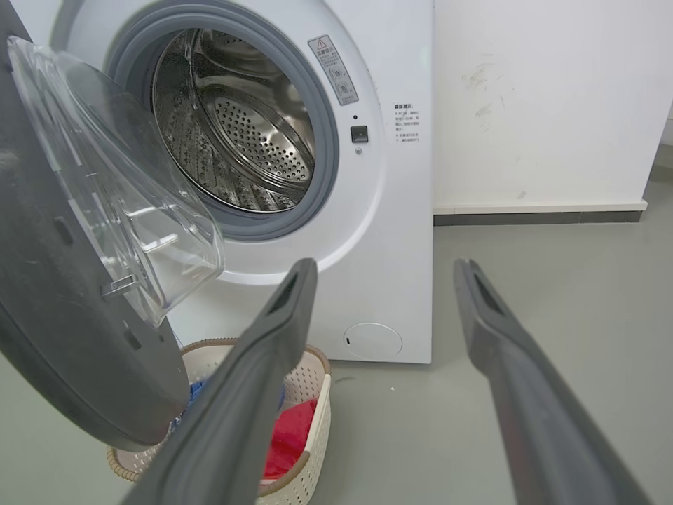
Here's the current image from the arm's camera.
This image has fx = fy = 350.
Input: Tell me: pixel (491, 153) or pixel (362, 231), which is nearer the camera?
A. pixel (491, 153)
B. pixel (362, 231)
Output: B. pixel (362, 231)
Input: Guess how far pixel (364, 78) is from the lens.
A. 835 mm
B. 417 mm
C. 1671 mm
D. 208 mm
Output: B. 417 mm
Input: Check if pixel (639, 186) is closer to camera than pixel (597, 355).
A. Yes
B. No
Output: B. No
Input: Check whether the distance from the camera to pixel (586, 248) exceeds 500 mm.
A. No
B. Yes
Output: B. Yes
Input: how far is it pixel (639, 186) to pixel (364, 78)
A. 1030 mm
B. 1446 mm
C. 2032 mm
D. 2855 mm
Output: A. 1030 mm
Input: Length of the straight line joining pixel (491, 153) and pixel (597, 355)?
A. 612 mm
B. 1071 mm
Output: A. 612 mm
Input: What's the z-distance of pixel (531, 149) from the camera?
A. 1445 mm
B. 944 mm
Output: B. 944 mm
